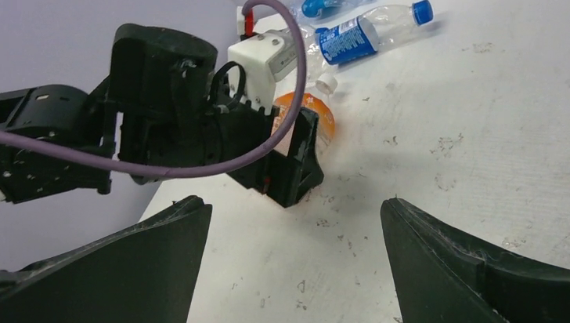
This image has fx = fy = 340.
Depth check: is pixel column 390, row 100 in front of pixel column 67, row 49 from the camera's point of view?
yes
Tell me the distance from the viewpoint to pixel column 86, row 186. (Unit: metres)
0.252
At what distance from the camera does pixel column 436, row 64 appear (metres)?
0.438
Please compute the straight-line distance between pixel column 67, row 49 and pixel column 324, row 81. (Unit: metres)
0.497
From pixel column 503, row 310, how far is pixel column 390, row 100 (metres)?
0.425
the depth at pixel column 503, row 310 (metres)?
0.061
